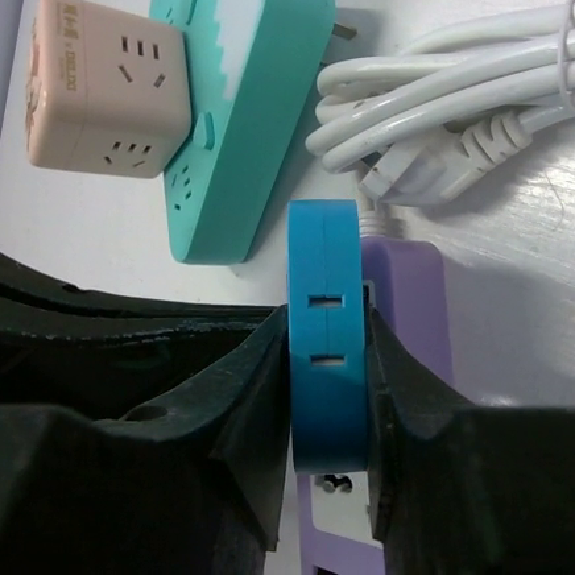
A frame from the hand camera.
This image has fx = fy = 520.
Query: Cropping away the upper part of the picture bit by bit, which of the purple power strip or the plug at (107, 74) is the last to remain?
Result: The purple power strip.
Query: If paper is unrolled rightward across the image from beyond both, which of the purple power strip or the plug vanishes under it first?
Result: The plug.
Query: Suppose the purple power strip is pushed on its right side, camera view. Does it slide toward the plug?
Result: Yes.
